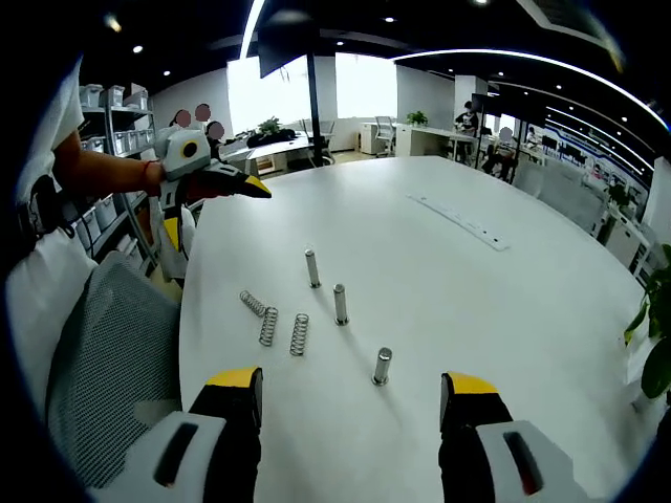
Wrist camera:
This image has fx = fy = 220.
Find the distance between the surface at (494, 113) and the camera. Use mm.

2310 millimeters

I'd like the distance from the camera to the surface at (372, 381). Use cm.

20.7 centimeters

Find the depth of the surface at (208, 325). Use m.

0.263 meters

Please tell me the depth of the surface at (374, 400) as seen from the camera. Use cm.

19.2 centimeters

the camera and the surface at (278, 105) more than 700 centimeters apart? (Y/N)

N

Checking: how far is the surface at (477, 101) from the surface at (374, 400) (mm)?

4339 millimeters

